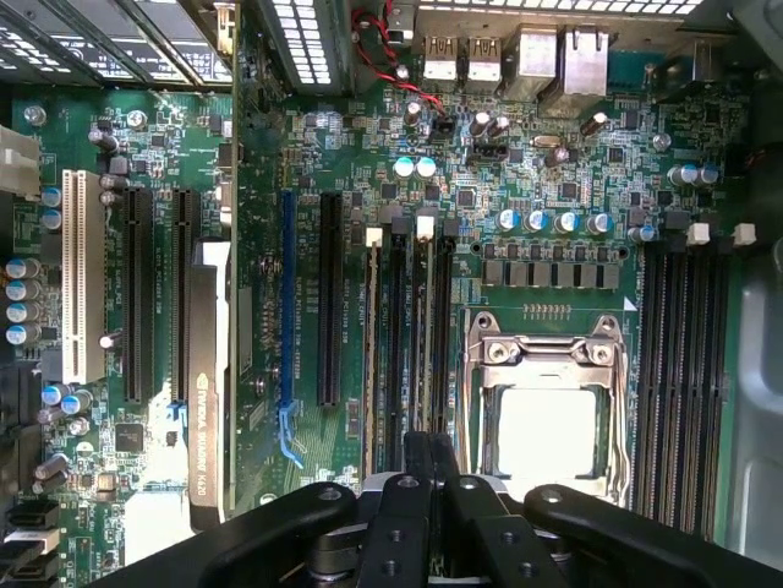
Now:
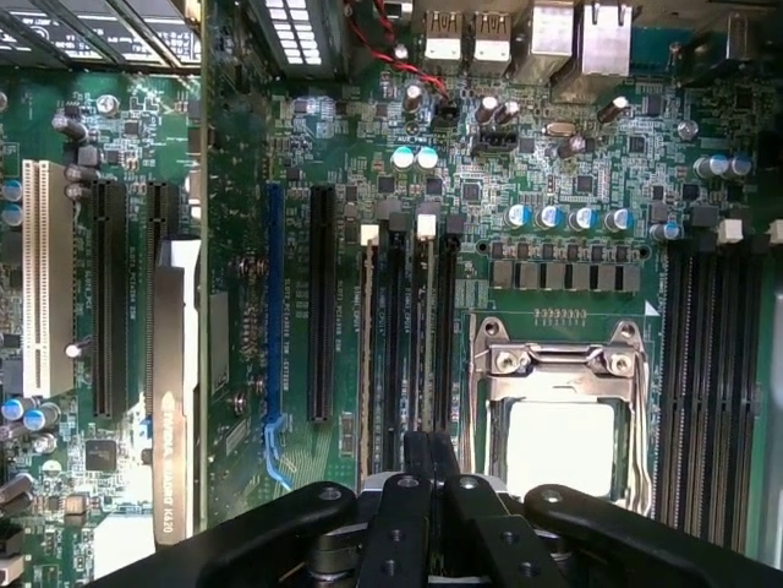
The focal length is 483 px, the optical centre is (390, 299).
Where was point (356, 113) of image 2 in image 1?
[361, 126]
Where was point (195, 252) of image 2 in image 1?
[225, 253]
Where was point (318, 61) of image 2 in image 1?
[328, 81]
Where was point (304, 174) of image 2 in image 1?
[314, 182]
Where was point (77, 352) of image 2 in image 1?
[110, 343]
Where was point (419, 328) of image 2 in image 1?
[419, 322]
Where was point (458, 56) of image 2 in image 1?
[453, 77]
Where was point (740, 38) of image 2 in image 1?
[705, 62]
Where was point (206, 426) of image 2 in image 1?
[235, 403]
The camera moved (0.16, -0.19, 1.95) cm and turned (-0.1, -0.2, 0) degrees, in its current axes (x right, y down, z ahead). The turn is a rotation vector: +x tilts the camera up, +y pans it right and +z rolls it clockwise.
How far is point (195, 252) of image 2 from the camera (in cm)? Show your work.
In image 1: (225, 253)
Lens distortion: small
With the camera's turn undone = (225, 253) rotated by (0.1, 0.2, 0) degrees = (227, 252)
Shift in x = 227 - 195 = 32 px
Pixels from centre = 227 - 390 = -163 px
Depth = (focal length × move right - pixels from centre × move ahead) / shift = (483 × 0.16 - (-163) × 1.95) / 32 = (77.28 - (-317.85)) / 32 = 395.13 / 32 = 12.3 cm
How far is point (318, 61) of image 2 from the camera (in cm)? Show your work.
In image 1: (328, 81)
Lens distortion: small
With the camera's turn undone = (328, 81) rotated by (0.1, 0.2, 0) degrees = (330, 80)
Shift in y = 80 - 61 = 19 px
Pixels from centre = 80 - 299 = -219 px
Depth = (focal length × move down - pixels from centre × move ahead) / shift = (483 × (-0.19) - (-219) × 1.95) / 19 = (-91.77 - (-427.05)) / 19 = 335.28 / 19 = 17.6 cm
